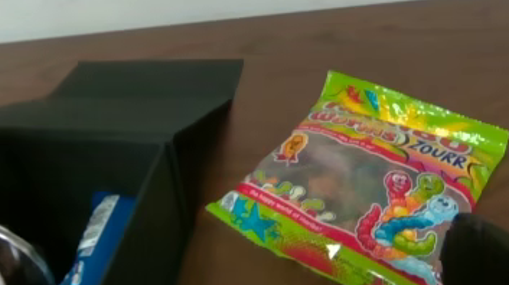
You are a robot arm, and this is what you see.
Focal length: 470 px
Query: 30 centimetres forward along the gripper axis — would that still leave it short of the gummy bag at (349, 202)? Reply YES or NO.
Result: NO
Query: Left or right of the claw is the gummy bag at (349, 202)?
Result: Right
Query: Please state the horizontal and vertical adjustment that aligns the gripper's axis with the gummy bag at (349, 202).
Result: Right: 8.3 centimetres; down: 11.6 centimetres
